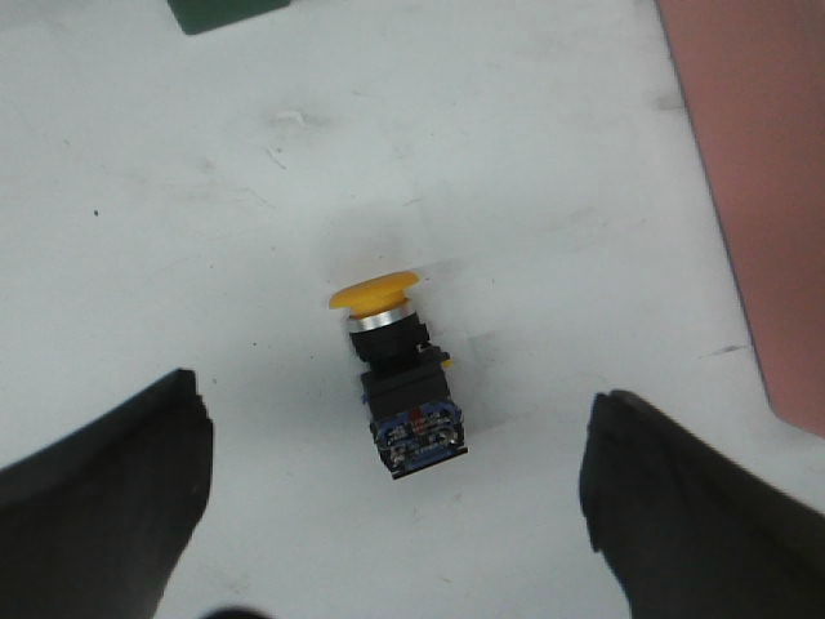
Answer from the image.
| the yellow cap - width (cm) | 1.4 |
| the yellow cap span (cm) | 3.1 |
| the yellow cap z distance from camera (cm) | 24.5 |
